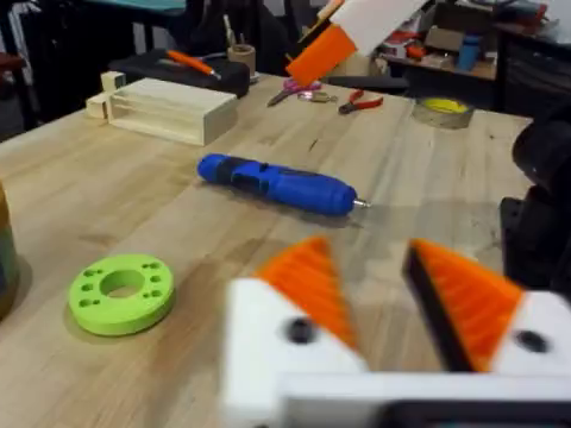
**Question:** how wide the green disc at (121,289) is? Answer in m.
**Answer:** 0.083 meters

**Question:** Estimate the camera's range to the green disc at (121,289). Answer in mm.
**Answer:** 394 millimeters

